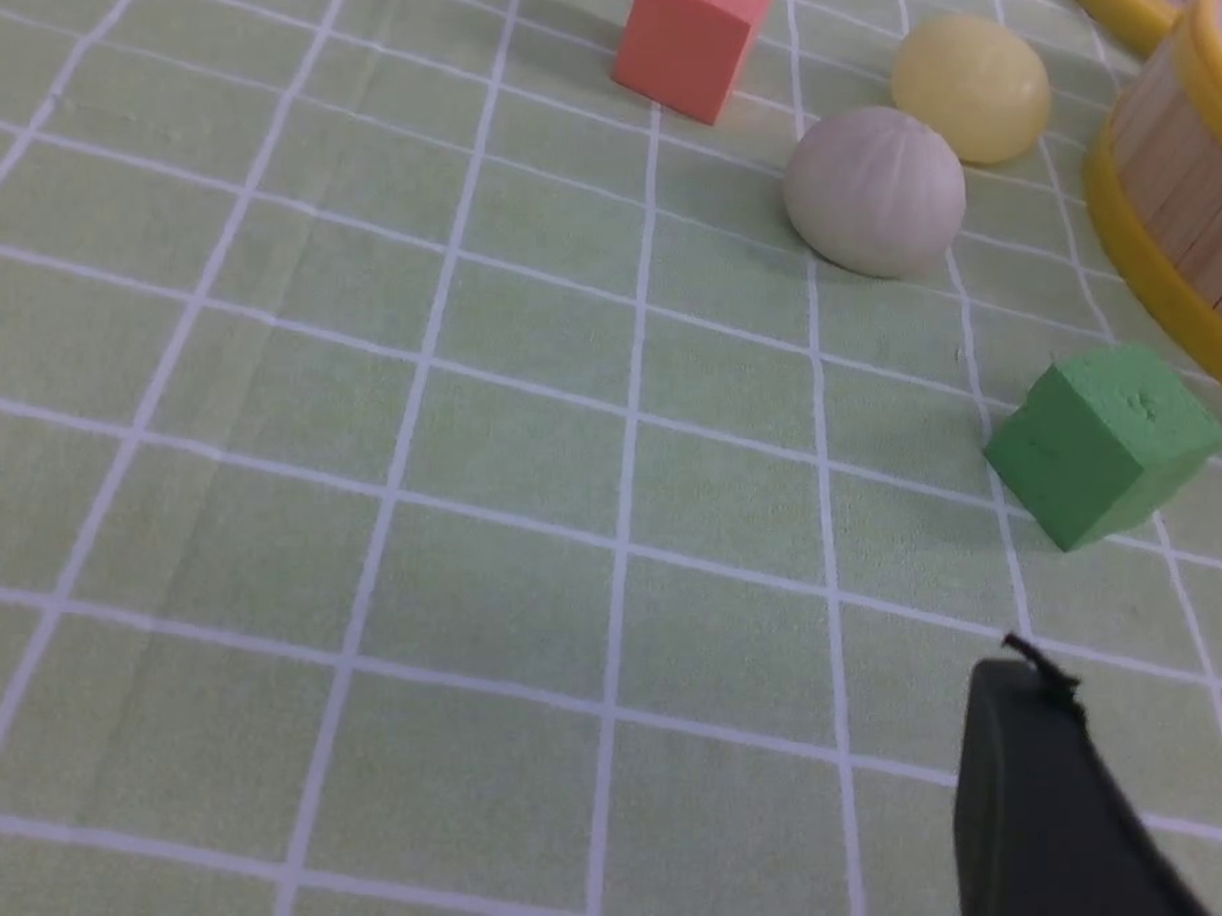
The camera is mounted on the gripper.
> Tell me how wide the green cube at (1110, 436) is.
A) 4.8 cm B) 10.1 cm C) 21.2 cm D) 2.3 cm
A) 4.8 cm
> what's the real distance the green cube at (1110, 436) to the yellow bun at (966, 73)
A) 55.6 cm B) 29.7 cm C) 15.8 cm
C) 15.8 cm
> As seen in the photo, which lies farther from the camera: the yellow bun at (966, 73) or the green cube at (1110, 436)?
A) the yellow bun B) the green cube
A) the yellow bun
